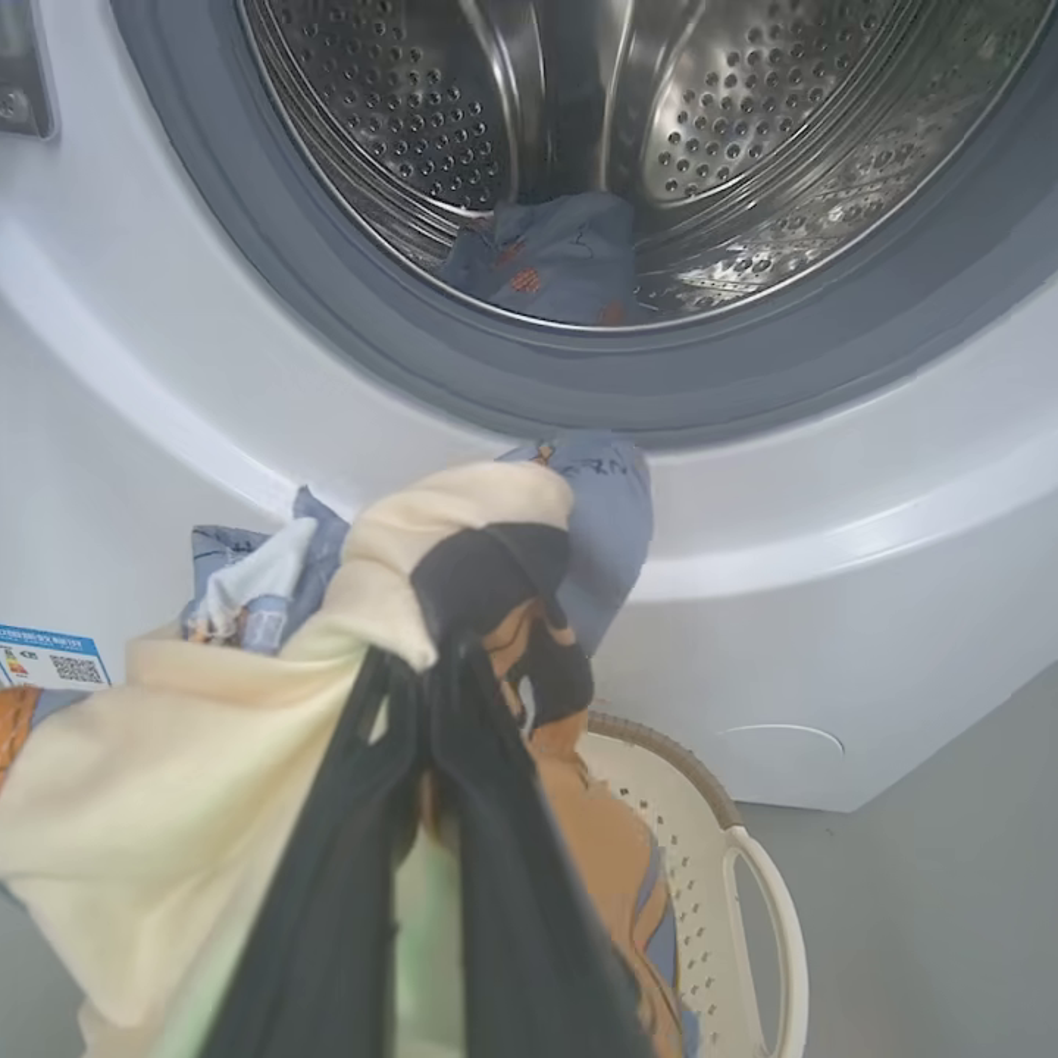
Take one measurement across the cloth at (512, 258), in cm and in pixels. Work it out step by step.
Actual size ≈ 13.3 cm
Edges: (445, 258), (634, 258)
Size in the image = 634 - 445 = 189 px
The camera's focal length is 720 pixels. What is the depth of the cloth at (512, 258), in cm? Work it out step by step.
Depth = focal length · actual size / size in the image = 720 · 13.3 / 189 = 50.7 cm
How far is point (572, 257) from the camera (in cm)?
47.8
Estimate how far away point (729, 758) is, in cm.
44.4
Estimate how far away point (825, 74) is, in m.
0.504
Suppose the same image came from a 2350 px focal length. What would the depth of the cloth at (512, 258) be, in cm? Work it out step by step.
Depth = focal length · actual size / size in the image = 2350 · 13.3 / 189 = 165.4 cm
